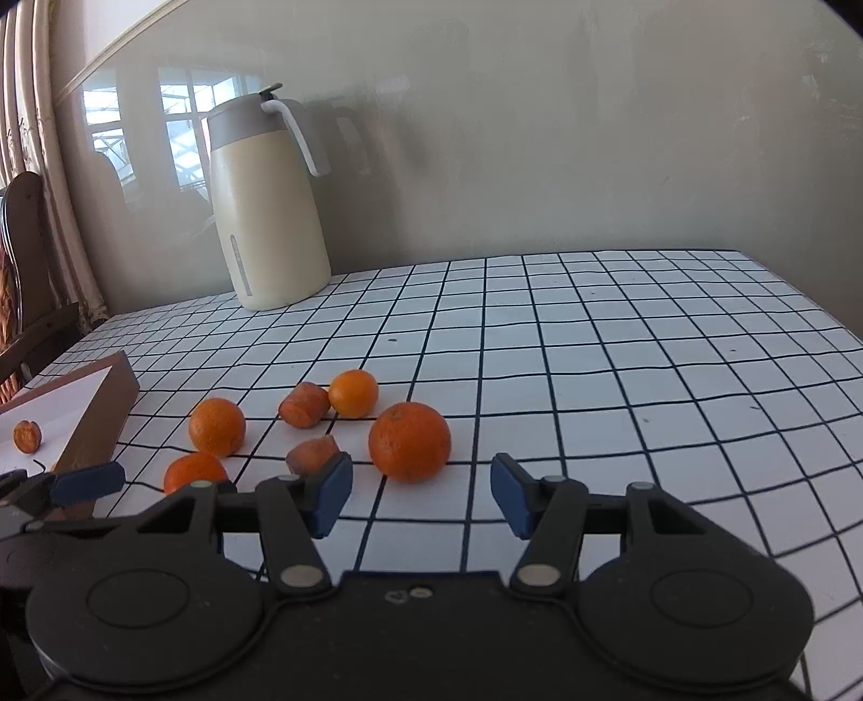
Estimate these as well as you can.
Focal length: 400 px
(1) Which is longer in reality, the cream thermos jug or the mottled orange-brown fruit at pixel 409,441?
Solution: cream thermos jug
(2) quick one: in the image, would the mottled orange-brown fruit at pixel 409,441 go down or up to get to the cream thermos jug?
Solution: up
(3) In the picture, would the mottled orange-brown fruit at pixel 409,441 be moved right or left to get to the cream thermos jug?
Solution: left
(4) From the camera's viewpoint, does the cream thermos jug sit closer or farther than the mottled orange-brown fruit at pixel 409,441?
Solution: farther
